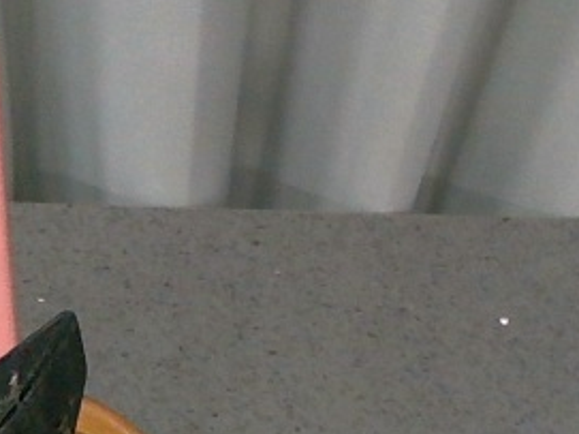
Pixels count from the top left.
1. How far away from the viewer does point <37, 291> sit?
41.4 cm.
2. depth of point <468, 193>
54.7 cm.
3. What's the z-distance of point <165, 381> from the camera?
38.9 cm.
